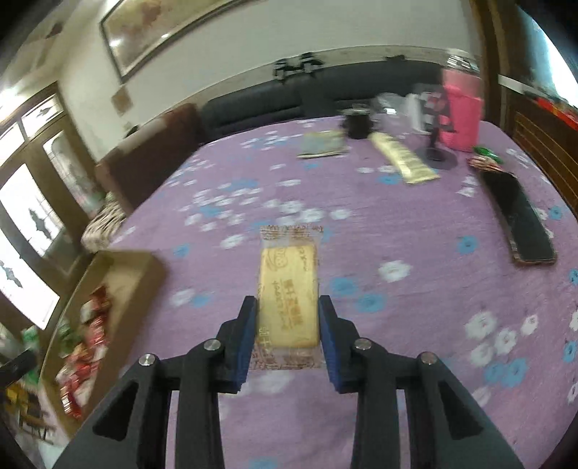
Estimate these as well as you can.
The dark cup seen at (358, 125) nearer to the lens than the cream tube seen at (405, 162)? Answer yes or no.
No
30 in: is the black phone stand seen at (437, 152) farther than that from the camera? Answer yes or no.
No
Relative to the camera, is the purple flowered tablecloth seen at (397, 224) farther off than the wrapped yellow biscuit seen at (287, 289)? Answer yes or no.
Yes
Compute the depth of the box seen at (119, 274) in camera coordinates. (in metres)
Approx. 0.298 m
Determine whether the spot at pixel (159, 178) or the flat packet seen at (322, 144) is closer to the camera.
The flat packet seen at (322, 144)
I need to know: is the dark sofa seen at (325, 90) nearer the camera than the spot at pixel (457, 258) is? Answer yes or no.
No
